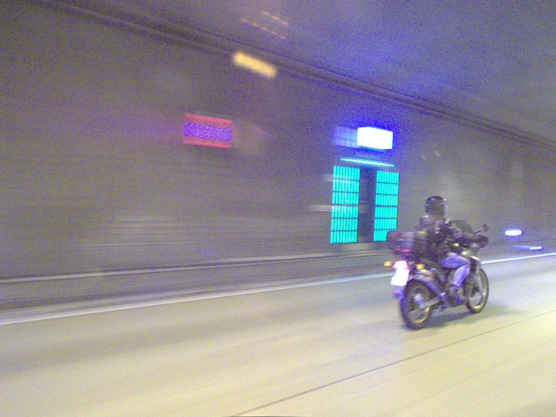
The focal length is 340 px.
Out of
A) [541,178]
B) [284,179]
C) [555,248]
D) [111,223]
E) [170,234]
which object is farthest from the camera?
[541,178]

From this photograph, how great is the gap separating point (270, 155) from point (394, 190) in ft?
16.1

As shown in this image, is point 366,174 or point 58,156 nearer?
point 58,156

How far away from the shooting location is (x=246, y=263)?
7946 mm

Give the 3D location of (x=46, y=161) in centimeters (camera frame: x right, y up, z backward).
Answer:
(-411, 80, -592)

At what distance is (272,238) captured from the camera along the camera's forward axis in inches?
341

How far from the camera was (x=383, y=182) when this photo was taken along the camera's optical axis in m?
11.0

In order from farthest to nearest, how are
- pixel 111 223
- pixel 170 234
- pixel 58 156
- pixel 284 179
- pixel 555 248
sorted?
pixel 555 248
pixel 284 179
pixel 170 234
pixel 111 223
pixel 58 156

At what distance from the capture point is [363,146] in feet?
34.0

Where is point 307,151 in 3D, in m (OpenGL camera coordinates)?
(0.77, 1.45, -9.10)

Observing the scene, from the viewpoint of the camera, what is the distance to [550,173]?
737 inches

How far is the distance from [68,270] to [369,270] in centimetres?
540

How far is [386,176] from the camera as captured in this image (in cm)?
1100

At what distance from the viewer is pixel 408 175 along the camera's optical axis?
38.3ft

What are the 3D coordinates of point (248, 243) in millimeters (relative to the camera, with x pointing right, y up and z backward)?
(-721, -811, -8237)

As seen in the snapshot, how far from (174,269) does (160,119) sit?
9.87 ft

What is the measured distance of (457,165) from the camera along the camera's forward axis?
1342 centimetres

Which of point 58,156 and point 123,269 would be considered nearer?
point 58,156

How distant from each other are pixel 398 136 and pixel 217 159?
652 centimetres

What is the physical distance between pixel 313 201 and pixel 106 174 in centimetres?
521

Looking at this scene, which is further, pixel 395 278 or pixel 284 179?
pixel 284 179

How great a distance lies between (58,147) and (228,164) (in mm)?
3354

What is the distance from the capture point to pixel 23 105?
566 cm
